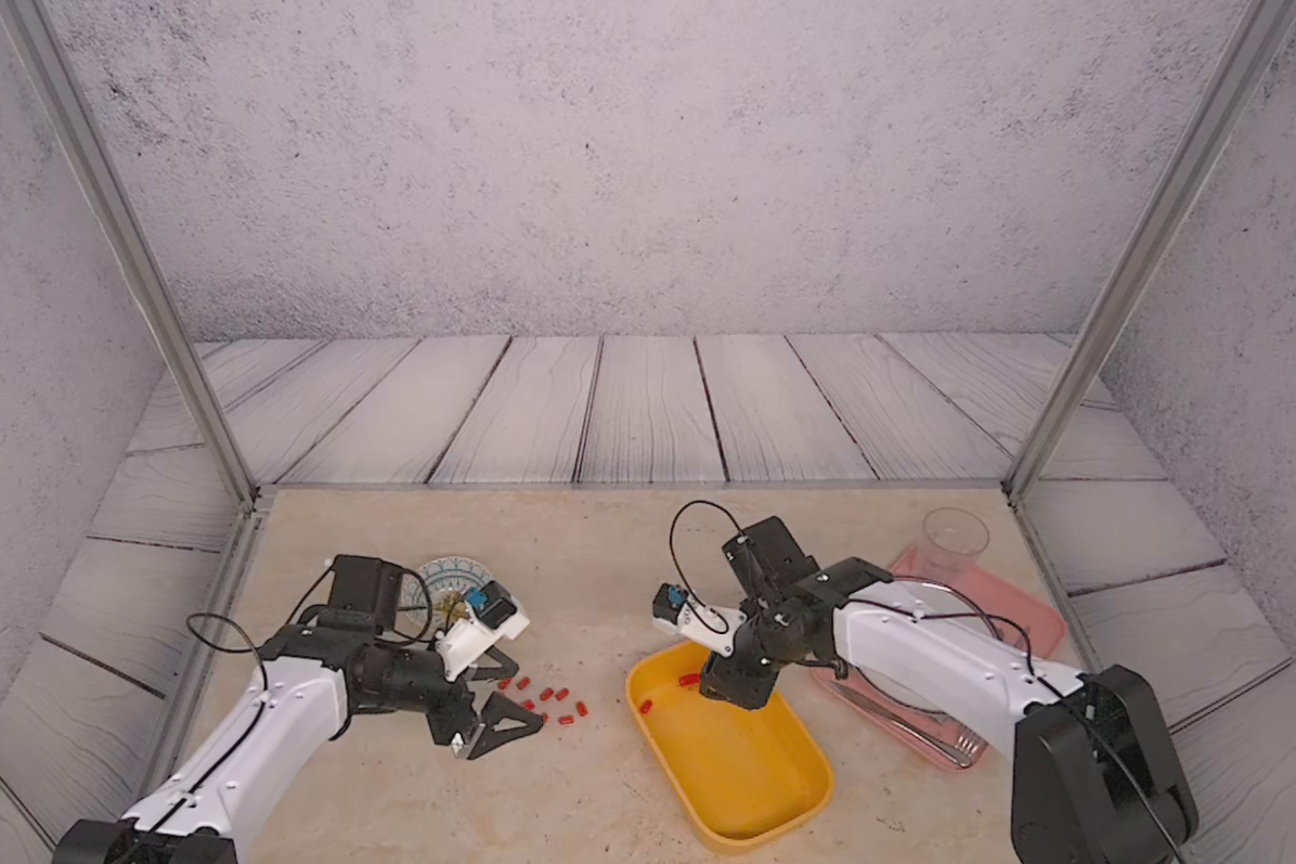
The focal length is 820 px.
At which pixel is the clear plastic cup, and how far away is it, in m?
(956, 540), 1.103 m
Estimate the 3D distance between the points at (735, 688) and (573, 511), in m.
0.48
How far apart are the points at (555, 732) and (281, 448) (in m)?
0.60
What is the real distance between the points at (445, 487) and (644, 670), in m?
0.48
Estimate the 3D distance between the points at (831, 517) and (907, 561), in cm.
12.7
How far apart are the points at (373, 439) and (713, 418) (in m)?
0.50
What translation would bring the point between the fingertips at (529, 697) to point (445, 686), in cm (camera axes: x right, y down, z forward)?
-7.0, -2.4, -7.6
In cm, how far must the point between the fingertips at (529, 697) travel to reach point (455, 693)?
10.7
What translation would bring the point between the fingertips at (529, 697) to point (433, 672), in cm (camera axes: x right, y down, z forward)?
-8.1, -3.7, -7.8
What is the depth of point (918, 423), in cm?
119.8
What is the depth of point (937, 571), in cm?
109.1
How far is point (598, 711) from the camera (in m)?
1.00
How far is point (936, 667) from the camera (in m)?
0.57
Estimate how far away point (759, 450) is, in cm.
123.3
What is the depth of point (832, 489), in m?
1.24
